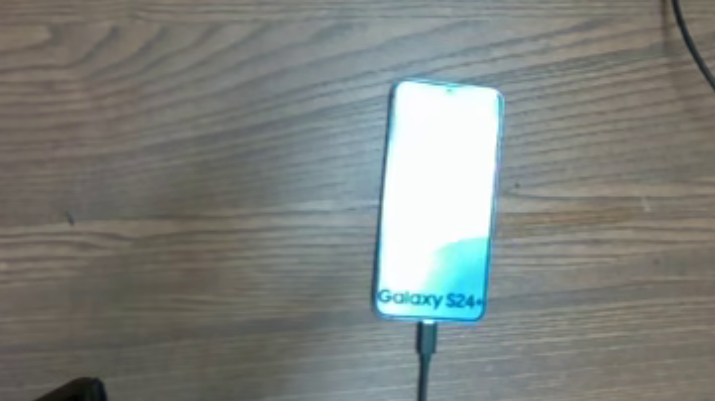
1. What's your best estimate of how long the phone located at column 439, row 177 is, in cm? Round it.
16 cm
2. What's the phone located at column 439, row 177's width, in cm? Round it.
8 cm
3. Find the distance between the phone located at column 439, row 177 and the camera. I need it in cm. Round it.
43 cm
